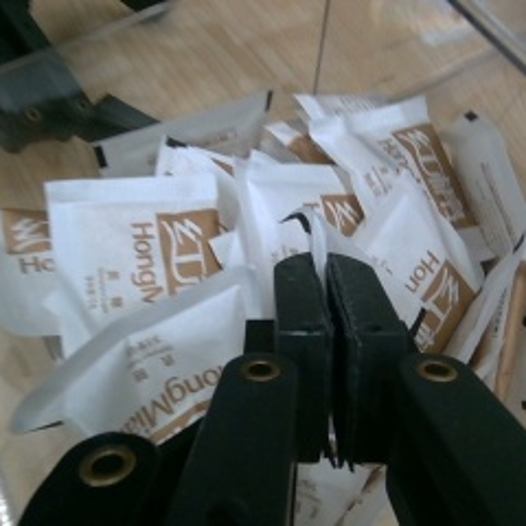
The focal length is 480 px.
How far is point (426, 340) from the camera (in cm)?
14.5
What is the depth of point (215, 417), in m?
0.061
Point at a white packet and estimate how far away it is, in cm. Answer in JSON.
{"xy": [9, 233], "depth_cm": 14.2}
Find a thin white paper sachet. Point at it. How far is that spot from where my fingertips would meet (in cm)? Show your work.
Where the fingertips would meet: at (315, 290), depth: about 11.2 cm
Thin white paper sachet: at (134, 224), depth: about 13.9 cm
Ahead = object depth - fingertip depth = 13.9 - 11.2 = 2.7 cm
Right of the fingertips: about -5.1 cm
Down from the fingertips: about -1.8 cm
Total distance = sqrt(ahead^2 + right^2 + down^2) = sqrt(2.7^2 + (-5.1)^2 + (-1.8)^2) = 6.0 cm
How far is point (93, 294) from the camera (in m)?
0.130
